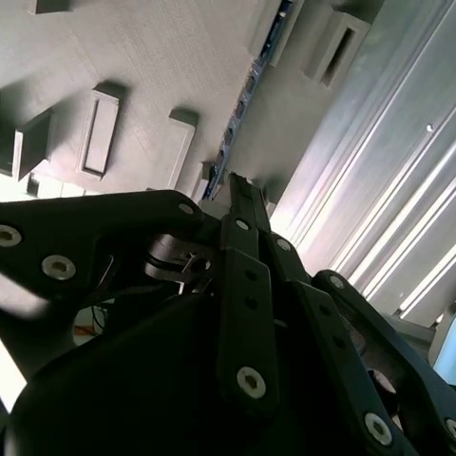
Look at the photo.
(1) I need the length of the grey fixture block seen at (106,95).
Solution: About 6.0 cm
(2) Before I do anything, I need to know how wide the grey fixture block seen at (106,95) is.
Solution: About 1.7 cm
